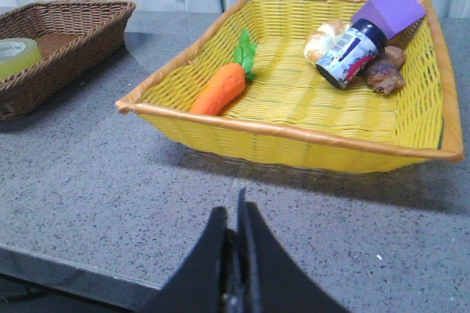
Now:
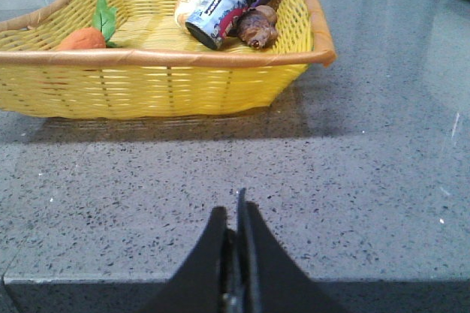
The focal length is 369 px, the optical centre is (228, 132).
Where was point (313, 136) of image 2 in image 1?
[428, 209]
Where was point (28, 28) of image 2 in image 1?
[188, 63]
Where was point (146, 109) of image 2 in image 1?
[281, 159]
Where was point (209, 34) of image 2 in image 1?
[337, 79]
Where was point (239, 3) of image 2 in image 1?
[370, 51]
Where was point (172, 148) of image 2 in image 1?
[299, 197]
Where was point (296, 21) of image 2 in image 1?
[426, 83]
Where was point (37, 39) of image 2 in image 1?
[194, 72]
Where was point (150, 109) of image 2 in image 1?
[285, 160]
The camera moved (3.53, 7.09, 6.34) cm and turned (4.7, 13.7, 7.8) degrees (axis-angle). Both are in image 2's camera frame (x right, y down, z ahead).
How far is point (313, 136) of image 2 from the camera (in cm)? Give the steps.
In image 1: (428, 209)
Lens distortion: small
Corrected for the turn = (428, 209) rotated by (-4.7, -13.7, -7.8) degrees = (337, 212)
Parallax in y = 212 - 136 = 76 px
Pixels from centre = 212 - 132 = 80 px
Depth = (focal length · move down - pixels from centre · move ahead) / parallax = (369 · 7.09 - 80 · 6.34) / 76 = (2616.21 - 507.2) / 76 = 2109.01 / 76 = 27.8 cm
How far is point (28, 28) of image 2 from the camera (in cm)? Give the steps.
In image 1: (188, 63)
Lens distortion: small
Corrected for the turn = (188, 63) rotated by (-4.7, -13.7, -7.8) degrees = (88, 103)
Parallax in y = 103 - 28 = 75 px
Pixels from centre = 103 - 132 = -29 px
Depth = (focal length · move down - pixels from centre · move ahead) / parallax = (369 · 7.09 - (-29) · 6.34) / 75 = (2616.21 - (-183.86)) / 75 = 2800.07 / 75 = 37.3 cm
